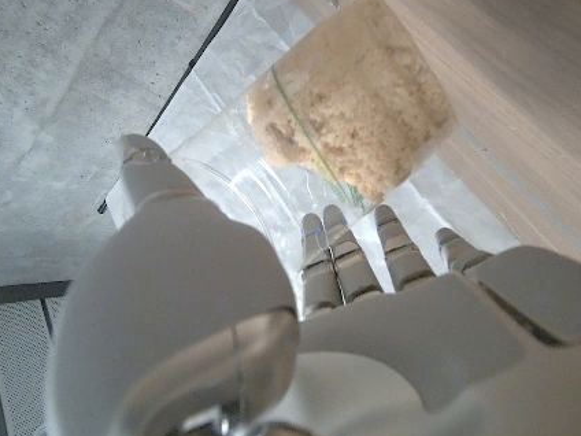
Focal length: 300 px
> Q: distance between the spot at (169, 33) and the spot at (14, 405), in centimetres? Answer in a sentence.
The 3D distance between the spot at (169, 33) and the spot at (14, 405) comes to 129.3 cm.
> which of the spot at (121, 126) and the spot at (92, 45) does the camera see from farther away
Answer in a sentence.
From the camera's viewpoint, the farther of the spot at (121, 126) and the spot at (92, 45) is the spot at (121, 126).
> what depth is the spot at (263, 21) at
(Unit: centimetres) Tell me briefly.
The spot at (263, 21) is at a depth of 86.0 cm.
> What's the camera's distance to the spot at (14, 32), in centimetres? Answer in a sentence.
Seen from the camera, the spot at (14, 32) lies at a depth of 80.7 cm.
